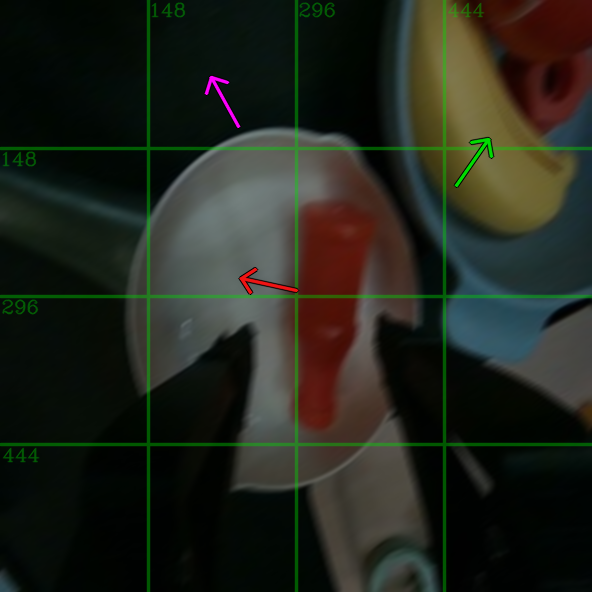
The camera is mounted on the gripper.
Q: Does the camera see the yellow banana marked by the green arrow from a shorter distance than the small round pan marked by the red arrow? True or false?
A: True
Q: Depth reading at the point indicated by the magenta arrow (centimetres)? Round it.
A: Approx. 16 cm
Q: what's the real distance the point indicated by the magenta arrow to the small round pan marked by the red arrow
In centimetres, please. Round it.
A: Approx. 7 cm
